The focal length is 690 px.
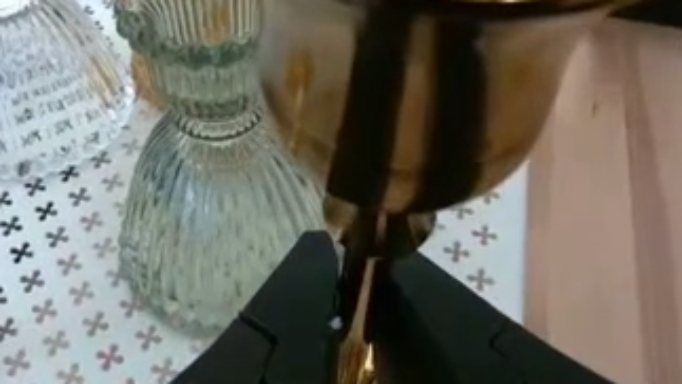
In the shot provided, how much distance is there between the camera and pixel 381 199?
7.9cm

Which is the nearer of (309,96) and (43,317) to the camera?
(309,96)

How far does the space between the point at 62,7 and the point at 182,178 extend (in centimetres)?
8.5

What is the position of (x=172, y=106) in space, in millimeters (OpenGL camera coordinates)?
(-39, 20, -156)

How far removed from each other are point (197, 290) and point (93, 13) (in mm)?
150

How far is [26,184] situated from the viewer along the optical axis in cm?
22.0

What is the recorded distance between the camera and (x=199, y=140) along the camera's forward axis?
6.50 inches

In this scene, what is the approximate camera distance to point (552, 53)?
6.4 centimetres

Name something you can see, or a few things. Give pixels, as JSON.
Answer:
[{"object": "green glass holder", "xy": [212, 159]}]

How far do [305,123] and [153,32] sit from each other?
0.077 meters

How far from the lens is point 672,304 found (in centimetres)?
36.3

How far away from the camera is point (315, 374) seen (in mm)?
65

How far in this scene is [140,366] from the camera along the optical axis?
184 millimetres

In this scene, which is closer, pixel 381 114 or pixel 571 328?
pixel 381 114

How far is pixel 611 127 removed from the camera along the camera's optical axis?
1.427 ft

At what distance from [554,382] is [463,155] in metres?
0.024

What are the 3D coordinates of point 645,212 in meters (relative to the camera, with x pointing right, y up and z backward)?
(0.169, -0.010, -0.397)

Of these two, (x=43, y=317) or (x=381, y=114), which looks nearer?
(x=381, y=114)
